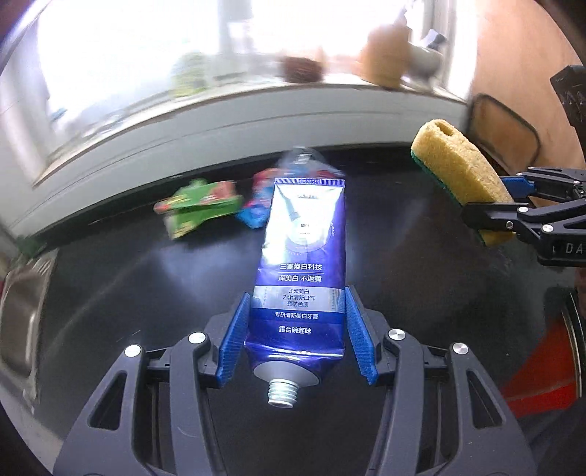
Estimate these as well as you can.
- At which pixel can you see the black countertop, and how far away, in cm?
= (147, 278), 29 centimetres
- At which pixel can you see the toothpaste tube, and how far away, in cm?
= (302, 264), 12 centimetres
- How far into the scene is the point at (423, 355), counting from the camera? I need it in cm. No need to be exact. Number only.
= 6
